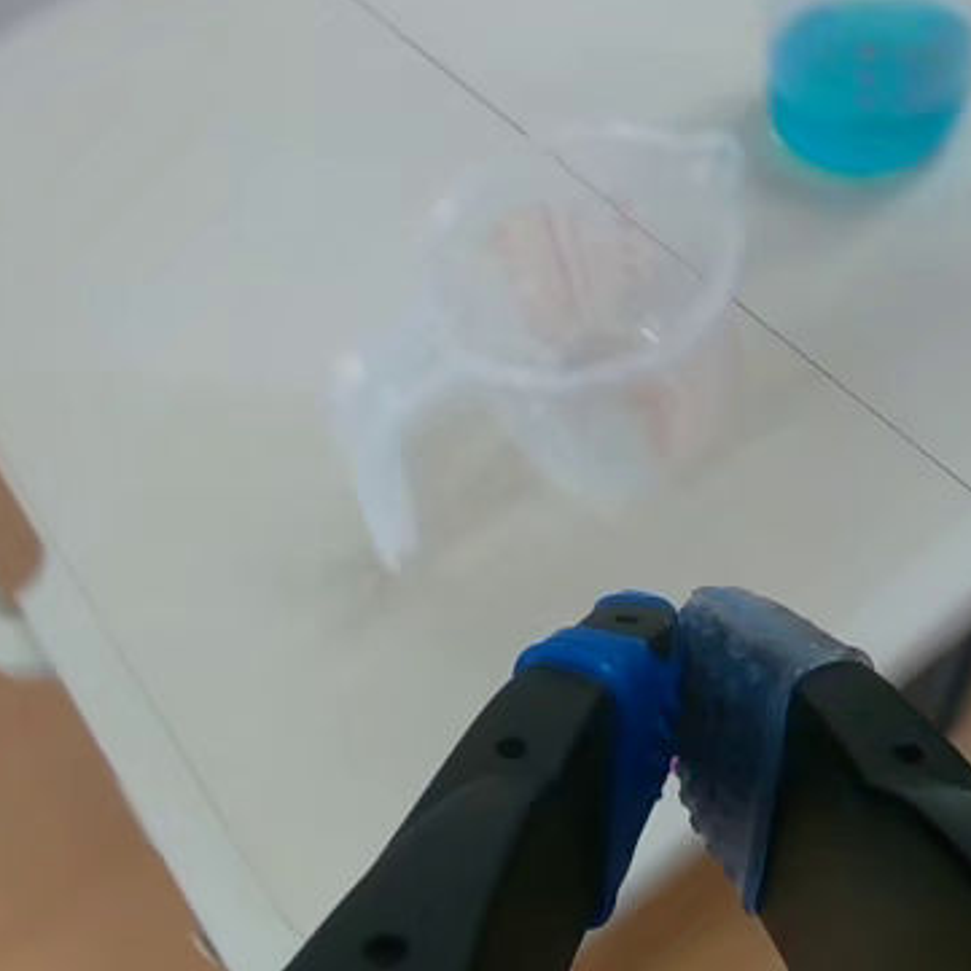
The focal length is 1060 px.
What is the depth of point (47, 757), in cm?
60.6
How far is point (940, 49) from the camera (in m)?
0.36
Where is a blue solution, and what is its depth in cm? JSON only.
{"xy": [870, 73], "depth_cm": 36.8}
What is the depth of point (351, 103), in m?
0.47
